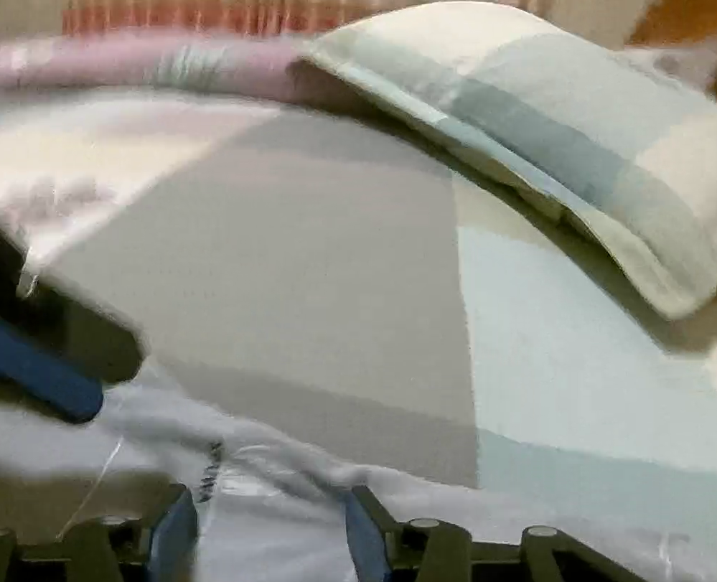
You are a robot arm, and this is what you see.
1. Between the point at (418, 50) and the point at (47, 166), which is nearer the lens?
the point at (47, 166)
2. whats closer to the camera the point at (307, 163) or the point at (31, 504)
the point at (31, 504)
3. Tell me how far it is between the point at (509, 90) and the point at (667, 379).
13.3 inches
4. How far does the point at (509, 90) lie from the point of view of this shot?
19.8 inches
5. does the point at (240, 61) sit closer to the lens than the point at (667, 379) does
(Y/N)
N
